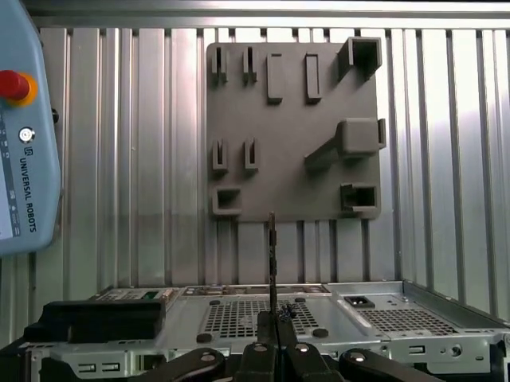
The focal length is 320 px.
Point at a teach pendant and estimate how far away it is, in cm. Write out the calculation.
Location: (24, 152)
Edge pixels: (30, 17), (30, 251)
Span in pixels = 251 - 17 = 234 px
Real span ≈ 25.9 cm
Distance = focal length × real span / span in pixels = 320 × 25.9 / 234 = 35.4 cm
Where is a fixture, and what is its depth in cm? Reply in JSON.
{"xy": [287, 135], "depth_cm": 37.9}
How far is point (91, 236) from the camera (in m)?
0.372
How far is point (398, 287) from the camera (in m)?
0.372
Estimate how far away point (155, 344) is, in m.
0.210
